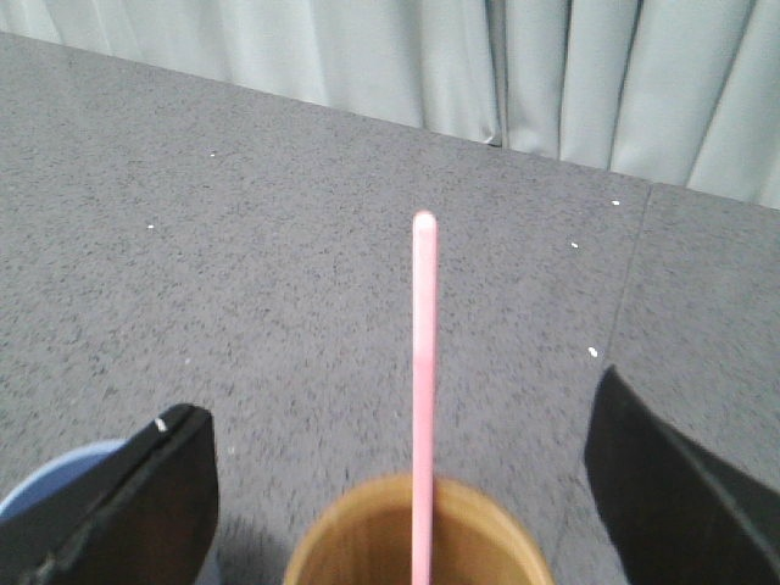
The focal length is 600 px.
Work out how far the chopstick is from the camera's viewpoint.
Looks like 19.5 cm.
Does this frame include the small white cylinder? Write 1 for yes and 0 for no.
0
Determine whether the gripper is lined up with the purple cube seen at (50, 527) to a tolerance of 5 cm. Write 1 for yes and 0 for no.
I can't tell, because I don't see any purple cube.
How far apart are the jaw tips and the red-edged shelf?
I don't see any red-edged shelf in this image.
